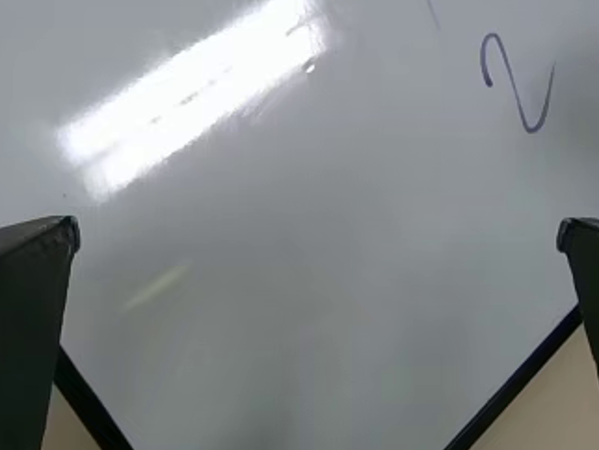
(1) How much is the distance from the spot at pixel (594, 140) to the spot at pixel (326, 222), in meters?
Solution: 0.104 meters
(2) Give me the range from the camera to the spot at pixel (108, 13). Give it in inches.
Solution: 6.7 inches
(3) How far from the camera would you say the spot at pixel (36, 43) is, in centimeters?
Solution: 16.2 centimeters
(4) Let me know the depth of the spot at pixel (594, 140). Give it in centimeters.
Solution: 23.8 centimeters
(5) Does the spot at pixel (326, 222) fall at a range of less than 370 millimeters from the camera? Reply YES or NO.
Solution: YES
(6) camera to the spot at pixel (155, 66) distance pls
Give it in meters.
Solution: 0.175 meters
